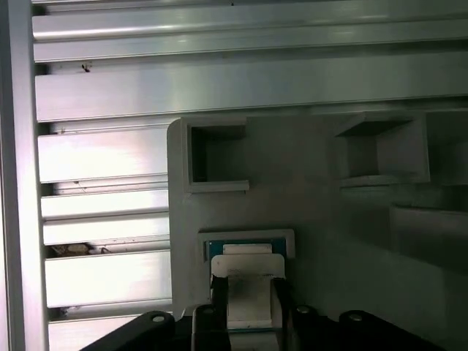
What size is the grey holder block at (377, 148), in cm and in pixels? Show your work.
Physical size: about 4.7 cm
Endpoints: (345, 151), (426, 145)
Size in pixels = sqrt((426 - 345)^2 + (151 - 145)^2) = 81 px
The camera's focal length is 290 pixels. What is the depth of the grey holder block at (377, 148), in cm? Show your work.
Distance from the camera = focal length * physical size / size in pixels = 290 * 4.7 / 81 = 16.8 cm
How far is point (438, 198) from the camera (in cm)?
18.7
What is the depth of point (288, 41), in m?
0.195
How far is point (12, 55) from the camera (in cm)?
18.8
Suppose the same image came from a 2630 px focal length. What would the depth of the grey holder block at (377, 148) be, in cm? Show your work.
Distance from the camera = focal length * physical size / size in pixels = 2630 * 4.7 / 81 = 152.6 cm
